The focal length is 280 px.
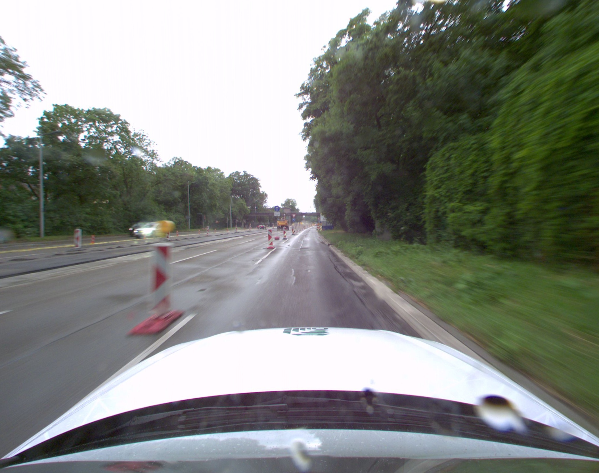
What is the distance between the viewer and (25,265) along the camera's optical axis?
10.5 meters

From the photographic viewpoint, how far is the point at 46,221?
26.1m

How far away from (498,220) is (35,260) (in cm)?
1765

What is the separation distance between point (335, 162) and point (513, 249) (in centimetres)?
1143

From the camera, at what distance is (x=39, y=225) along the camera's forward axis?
83.9ft

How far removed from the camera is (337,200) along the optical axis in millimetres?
25592

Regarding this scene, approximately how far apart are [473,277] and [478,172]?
5.80m

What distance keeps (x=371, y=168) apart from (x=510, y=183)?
8.00 m

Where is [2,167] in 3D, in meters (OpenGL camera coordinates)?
(-27.01, 6.20, -25.10)

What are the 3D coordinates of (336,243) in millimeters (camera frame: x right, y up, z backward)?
(2363, -394, -17502)

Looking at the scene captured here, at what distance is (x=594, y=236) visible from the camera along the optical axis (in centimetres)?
470

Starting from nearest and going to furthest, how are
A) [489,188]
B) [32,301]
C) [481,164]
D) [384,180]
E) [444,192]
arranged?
1. [32,301]
2. [489,188]
3. [481,164]
4. [444,192]
5. [384,180]

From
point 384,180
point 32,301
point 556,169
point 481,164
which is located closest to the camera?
point 556,169

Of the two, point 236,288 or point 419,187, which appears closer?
point 236,288

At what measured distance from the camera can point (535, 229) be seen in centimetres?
594

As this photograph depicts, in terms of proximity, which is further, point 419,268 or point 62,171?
point 62,171

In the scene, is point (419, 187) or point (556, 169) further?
point (419, 187)

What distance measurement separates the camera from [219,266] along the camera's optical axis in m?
10.3

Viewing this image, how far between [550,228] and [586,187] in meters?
0.94

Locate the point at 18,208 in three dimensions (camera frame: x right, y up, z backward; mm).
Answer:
(-23726, 2335, -23446)

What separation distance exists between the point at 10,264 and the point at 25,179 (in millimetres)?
26485

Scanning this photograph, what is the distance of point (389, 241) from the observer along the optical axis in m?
14.1

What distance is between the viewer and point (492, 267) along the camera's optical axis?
5.18 meters
